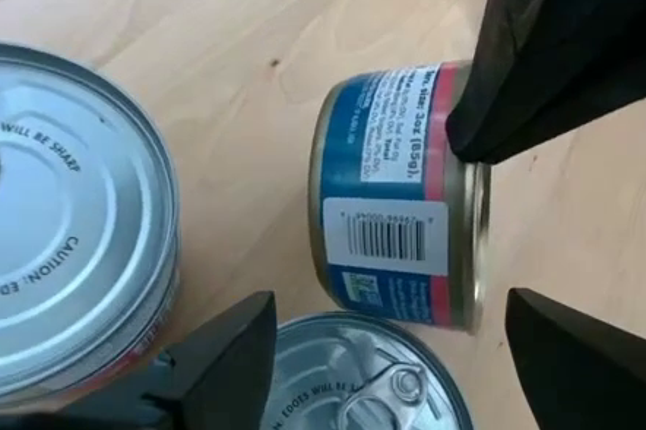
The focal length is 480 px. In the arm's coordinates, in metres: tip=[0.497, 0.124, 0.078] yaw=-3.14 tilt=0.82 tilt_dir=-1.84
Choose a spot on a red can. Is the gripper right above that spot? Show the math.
Red can: pixel (10, 218)
Spot straight below the gripper: (338, 346)
Offset right in the image ≈ -0.086 m
Offset up in the image ≈ 0.018 m
Image right, in the arm's axes = (cos(yaw), sin(yaw)) = (cos(-3.14), sin(-3.14)) = (-1.000, -0.002)
Image up, in the arm's axes = (-sin(yaw), cos(yaw)) = (0.002, -1.000)
Move = offset right × image right + offset up × image up = -0.086 × (-1.000, -0.002) + 0.018 × (0.002, -1.000) = (0.086, -0.018) m
New position = tip + move = (0.497, 0.124) + (0.086, -0.018) = (0.583, 0.106) m
Distance to move = √(0.086² + (-0.018)²) = 0.088 m
Lined up (within 0.02 m)? 0.088 ≥ 0.02, so no
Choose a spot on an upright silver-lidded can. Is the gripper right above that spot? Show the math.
Upright silver-lidded can: pixel (361, 405)
Spot straight below the gripper: (338, 346)
Offset right in the image ≈ 0.009 m
Offset up in the image ≈ -0.017 m
Image right, in the arm's axes = (cos(yaw), sin(yaw)) = (cos(-3.14), sin(-3.14)) = (-1.000, -0.002)
Image up, in the arm's axes = (-sin(yaw), cos(yaw)) = (0.002, -1.000)
Move = offset right × image right + offset up × image up = 0.009 × (-1.000, -0.002) + (-0.017) × (0.002, -1.000) = (-0.009, 0.017) m
New position = tip + move = (0.497, 0.124) + (-0.009, 0.017) = (0.488, 0.141) m
Distance to move = √((-0.009)² + 0.017²) = 0.019 m
Lined up (within 0.02 m)? 0.019 < 0.02, so yes
